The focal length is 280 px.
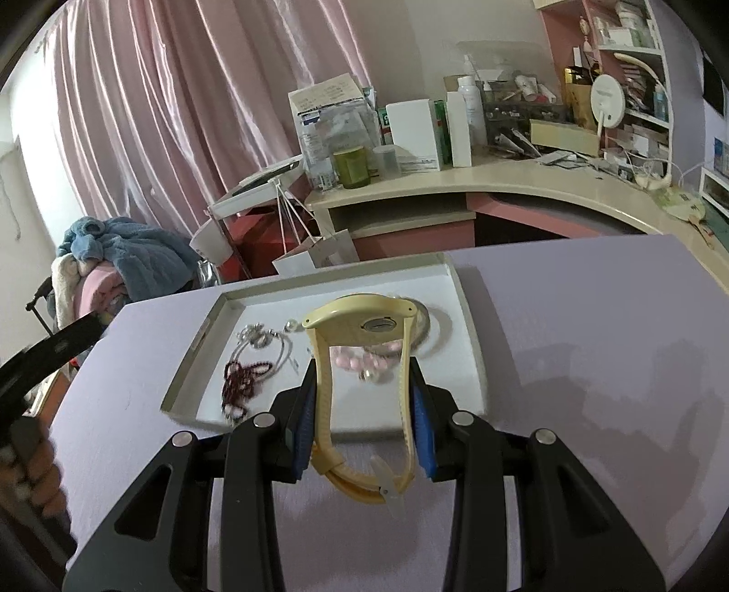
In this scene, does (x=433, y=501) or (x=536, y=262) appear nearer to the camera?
(x=433, y=501)

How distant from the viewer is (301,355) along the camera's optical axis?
0.870 ft

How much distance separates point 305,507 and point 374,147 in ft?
2.306

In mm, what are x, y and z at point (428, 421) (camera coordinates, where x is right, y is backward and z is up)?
(19, -76, -37)

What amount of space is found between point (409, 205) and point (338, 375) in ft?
1.834

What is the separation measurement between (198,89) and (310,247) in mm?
785

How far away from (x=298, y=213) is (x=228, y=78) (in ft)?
2.006

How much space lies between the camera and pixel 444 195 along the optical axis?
676 millimetres

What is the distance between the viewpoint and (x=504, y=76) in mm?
592

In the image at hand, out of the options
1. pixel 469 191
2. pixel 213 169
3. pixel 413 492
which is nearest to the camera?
pixel 413 492

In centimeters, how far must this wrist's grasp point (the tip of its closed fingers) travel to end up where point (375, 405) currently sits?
9.2

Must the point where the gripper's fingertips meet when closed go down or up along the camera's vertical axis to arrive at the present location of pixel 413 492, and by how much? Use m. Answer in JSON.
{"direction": "down", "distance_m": 0.090}

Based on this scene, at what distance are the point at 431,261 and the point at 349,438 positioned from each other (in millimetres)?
201

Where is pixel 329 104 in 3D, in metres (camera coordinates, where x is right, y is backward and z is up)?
(-0.094, -0.630, 0.522)

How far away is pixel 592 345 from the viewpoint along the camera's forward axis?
18.2cm

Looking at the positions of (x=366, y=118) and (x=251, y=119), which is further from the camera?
(x=251, y=119)

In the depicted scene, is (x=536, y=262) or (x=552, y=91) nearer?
(x=536, y=262)

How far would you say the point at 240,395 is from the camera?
0.239 meters

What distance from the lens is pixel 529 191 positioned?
0.480 m

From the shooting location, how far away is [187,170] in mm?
870

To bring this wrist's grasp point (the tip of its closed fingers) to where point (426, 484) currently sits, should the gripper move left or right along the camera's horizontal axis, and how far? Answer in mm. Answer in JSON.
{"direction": "right", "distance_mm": 39}

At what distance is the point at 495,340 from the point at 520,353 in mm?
25

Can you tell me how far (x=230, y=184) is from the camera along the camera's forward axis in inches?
35.99

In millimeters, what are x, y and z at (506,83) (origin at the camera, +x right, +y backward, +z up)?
(440, -596, 659)

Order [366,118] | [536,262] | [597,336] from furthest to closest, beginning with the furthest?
[366,118]
[536,262]
[597,336]

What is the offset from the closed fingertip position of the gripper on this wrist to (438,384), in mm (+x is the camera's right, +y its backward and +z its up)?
(57, -76, -32)

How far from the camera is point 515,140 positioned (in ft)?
2.034
